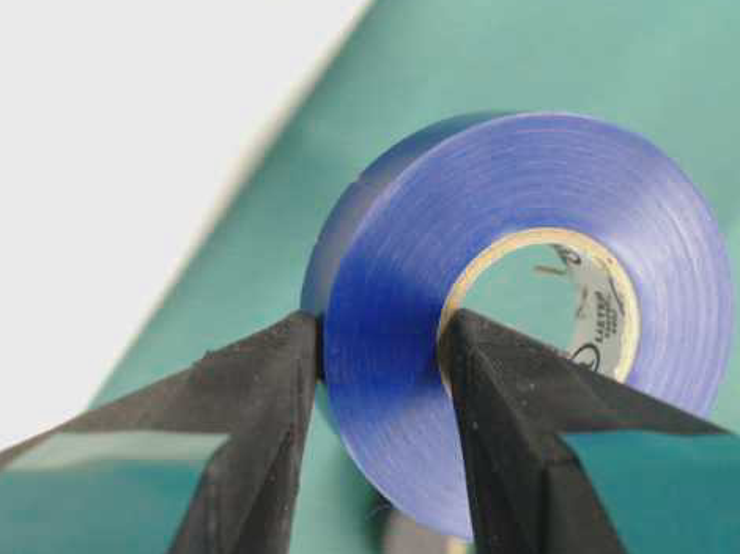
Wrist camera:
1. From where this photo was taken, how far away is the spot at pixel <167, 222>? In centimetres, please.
The range from the camera to the spot at pixel <167, 222> is 23.3 cm.
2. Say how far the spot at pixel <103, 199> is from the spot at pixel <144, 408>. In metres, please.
The distance of the spot at pixel <103, 199> from the spot at pixel <144, 408> is about 0.149 m.
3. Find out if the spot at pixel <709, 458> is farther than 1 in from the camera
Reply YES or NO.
YES
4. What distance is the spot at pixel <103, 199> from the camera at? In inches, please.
Relative to the camera, the spot at pixel <103, 199> sits at a depth of 9.0 in.
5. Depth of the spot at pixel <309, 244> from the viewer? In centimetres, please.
Relative to the camera, the spot at pixel <309, 244> sits at a depth of 24.4 cm.
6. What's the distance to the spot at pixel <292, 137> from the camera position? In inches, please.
From the viewpoint of this photo, the spot at pixel <292, 137> is 9.3 in away.
